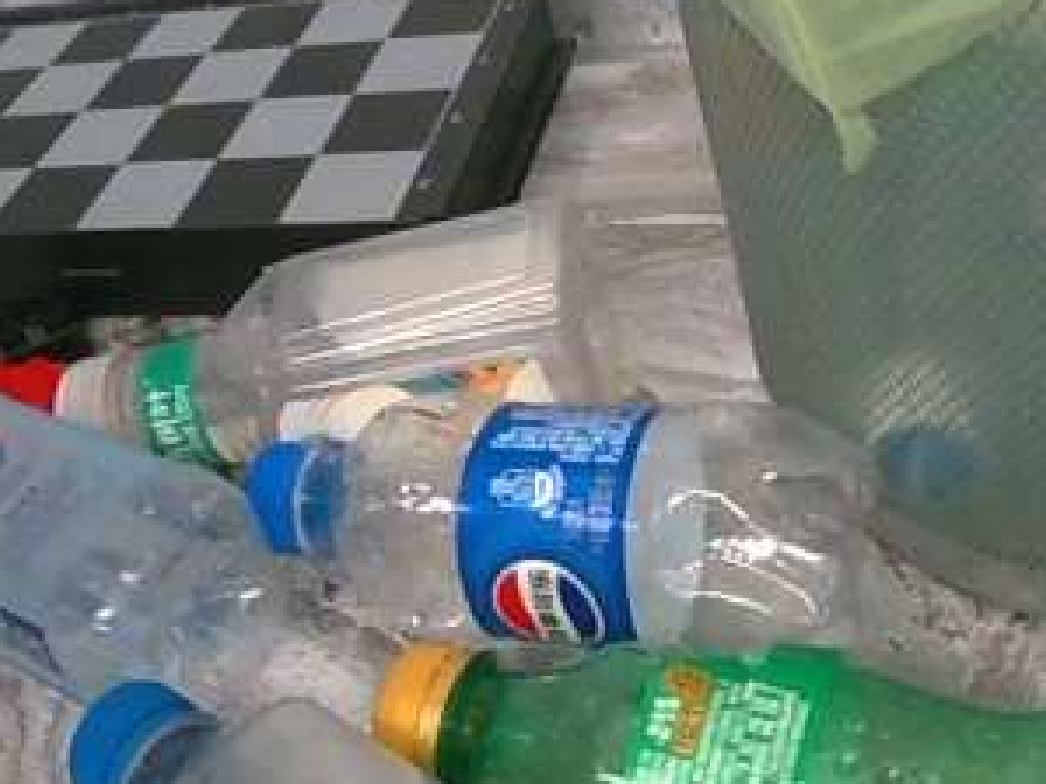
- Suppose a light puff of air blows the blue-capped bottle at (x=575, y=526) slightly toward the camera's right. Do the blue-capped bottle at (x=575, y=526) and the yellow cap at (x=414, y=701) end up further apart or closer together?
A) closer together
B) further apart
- B) further apart
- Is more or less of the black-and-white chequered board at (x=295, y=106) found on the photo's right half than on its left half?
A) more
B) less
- B) less
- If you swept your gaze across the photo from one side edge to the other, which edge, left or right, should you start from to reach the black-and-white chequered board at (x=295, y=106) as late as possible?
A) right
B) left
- A) right
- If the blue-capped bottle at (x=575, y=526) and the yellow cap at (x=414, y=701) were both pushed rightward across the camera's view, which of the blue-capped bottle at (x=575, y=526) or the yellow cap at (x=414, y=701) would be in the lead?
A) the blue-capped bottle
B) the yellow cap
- A) the blue-capped bottle
